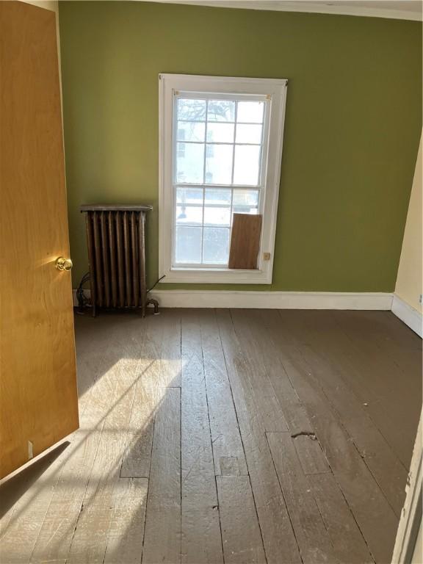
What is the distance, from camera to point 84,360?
3.18m

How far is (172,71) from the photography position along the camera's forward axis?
3662 mm

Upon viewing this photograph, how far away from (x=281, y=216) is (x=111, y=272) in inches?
62.7

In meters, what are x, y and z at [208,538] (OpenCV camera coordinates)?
(-0.01, 1.03, 1.81)

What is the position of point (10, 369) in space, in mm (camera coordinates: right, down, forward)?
(-868, 379, 1947)

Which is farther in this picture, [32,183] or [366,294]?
[366,294]

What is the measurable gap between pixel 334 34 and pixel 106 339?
10.1 ft

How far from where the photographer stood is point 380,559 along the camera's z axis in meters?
1.77

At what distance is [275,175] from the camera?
3945 mm

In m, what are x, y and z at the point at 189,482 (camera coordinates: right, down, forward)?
(-0.10, 0.93, 2.10)

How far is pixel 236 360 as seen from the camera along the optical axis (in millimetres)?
3285

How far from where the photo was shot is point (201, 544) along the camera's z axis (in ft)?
5.86

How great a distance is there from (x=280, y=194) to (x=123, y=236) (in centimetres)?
143

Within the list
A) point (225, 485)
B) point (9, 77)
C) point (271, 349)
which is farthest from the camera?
point (271, 349)

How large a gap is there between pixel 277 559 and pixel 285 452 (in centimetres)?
64

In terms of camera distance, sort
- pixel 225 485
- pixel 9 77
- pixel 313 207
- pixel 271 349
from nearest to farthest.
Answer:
pixel 9 77, pixel 225 485, pixel 271 349, pixel 313 207

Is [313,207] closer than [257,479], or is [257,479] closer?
[257,479]

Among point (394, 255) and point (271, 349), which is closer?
point (271, 349)

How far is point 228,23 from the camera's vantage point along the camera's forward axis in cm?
360

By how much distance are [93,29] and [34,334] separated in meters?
2.71

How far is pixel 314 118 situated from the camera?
12.7ft

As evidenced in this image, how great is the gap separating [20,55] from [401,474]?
2.51 meters

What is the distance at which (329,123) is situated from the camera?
3.88 meters
